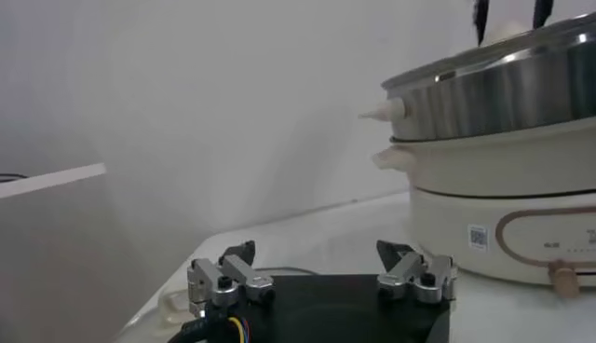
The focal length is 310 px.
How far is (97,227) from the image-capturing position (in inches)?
29.10

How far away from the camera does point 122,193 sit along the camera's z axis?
0.721 metres

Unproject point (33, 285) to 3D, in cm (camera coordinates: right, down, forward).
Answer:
(-68.4, 28.3, 77.4)

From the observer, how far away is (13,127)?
698mm

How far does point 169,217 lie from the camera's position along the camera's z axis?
728 millimetres

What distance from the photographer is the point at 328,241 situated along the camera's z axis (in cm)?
51.5

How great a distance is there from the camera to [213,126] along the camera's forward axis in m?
0.685

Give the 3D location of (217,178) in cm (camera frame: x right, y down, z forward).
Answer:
(-19.3, 0.9, 70.7)

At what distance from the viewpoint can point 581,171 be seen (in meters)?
0.233

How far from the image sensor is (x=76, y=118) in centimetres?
69.1

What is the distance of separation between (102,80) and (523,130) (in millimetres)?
773

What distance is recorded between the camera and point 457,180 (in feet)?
0.979

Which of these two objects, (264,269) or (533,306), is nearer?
(533,306)

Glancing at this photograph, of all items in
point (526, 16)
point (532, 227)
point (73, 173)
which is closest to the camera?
point (532, 227)

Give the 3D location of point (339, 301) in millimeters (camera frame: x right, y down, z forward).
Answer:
(19, 63, 151)

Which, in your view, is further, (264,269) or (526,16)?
(526,16)

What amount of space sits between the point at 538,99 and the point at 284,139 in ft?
1.650

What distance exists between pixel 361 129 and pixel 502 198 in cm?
42.5

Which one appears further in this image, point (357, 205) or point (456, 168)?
point (357, 205)

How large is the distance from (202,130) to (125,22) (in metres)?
0.275

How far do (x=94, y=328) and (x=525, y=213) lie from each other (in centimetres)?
97.9

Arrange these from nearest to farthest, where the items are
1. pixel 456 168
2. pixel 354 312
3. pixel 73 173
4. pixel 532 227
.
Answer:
1. pixel 354 312
2. pixel 532 227
3. pixel 456 168
4. pixel 73 173

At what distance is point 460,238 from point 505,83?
15.1 cm
